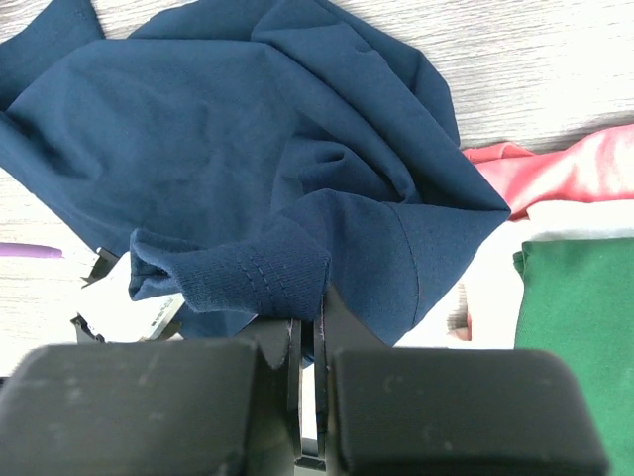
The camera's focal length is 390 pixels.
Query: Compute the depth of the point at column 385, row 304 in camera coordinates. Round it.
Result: Its depth is about 7 in.
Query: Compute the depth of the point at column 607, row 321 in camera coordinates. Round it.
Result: Its depth is about 8 in.
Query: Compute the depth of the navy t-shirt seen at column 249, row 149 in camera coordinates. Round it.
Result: Its depth is about 12 in.
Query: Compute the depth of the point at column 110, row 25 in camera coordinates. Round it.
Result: Its depth is about 12 in.
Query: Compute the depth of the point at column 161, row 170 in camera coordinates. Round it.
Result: Its depth is about 12 in.
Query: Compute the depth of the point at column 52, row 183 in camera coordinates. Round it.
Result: Its depth is about 12 in.
